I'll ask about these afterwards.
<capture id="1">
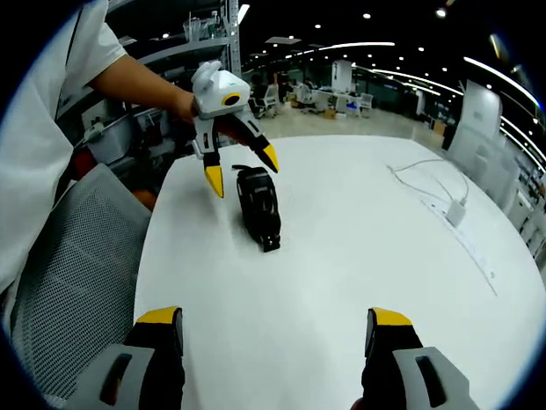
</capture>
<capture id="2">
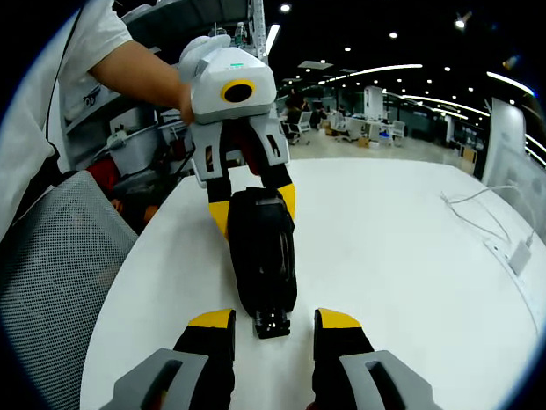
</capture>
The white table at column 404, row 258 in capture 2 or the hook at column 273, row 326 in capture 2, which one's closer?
The hook is nearer the lens.
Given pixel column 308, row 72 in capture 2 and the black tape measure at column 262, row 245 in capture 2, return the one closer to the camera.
The closer one is the black tape measure at column 262, row 245 in capture 2.
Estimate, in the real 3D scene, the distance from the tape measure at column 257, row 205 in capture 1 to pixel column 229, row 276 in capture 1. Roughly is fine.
About 95 mm.
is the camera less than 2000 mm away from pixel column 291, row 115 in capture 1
no
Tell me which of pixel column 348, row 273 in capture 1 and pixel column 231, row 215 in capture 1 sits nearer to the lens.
Pixel column 348, row 273 in capture 1 is closest.
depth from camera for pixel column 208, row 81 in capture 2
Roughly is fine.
Looks like 111 mm.
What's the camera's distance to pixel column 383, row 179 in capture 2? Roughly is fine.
I'd say 377 mm.
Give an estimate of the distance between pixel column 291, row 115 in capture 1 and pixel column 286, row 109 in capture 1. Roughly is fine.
Just about 670 mm.
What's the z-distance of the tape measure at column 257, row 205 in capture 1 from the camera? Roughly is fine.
That's 228 mm.
